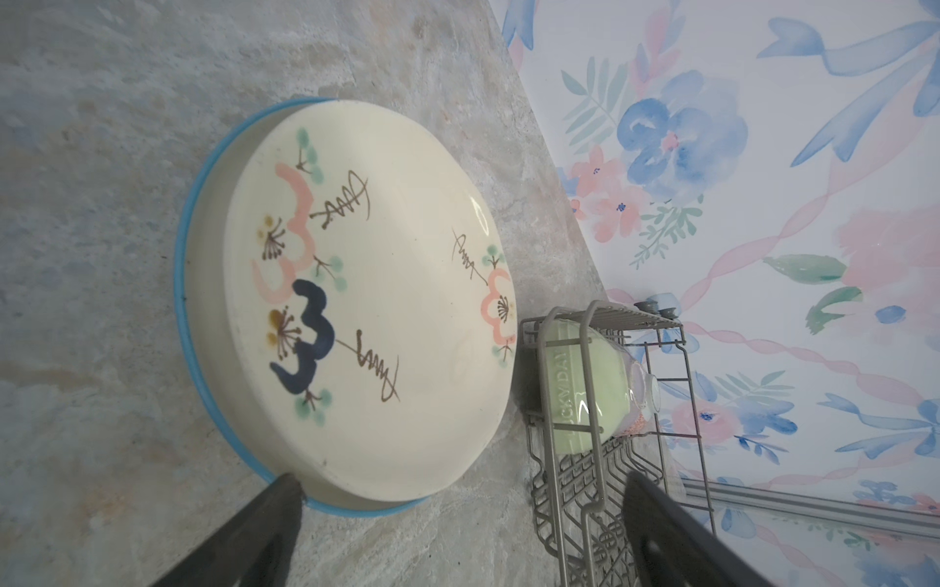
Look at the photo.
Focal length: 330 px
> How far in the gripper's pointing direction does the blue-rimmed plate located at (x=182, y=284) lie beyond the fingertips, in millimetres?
Roughly 39 millimetres ahead of the tips.
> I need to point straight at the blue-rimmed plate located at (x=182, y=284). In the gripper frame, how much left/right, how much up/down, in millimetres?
Aligning the claw with the blue-rimmed plate located at (x=182, y=284) in gripper coordinates takes 91 millimetres left and 44 millimetres up.
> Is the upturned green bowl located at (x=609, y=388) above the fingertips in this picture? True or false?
True.
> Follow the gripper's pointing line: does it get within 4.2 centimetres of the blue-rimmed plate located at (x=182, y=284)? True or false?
False.
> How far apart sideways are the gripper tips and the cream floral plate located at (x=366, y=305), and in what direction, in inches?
1.9 inches left to line up with the cream floral plate located at (x=366, y=305).
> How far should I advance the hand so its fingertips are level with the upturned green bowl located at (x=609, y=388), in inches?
Around 5.6 inches forward.
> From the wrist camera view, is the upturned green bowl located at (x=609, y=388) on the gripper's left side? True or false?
False.
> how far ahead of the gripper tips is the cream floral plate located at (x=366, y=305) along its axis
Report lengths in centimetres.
Approximately 9.3 centimetres.
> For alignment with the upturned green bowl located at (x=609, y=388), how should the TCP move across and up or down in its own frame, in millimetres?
In the gripper's frame, pointing the fingers straight at the upturned green bowl located at (x=609, y=388) calls for a shift of 120 millimetres right and 87 millimetres down.
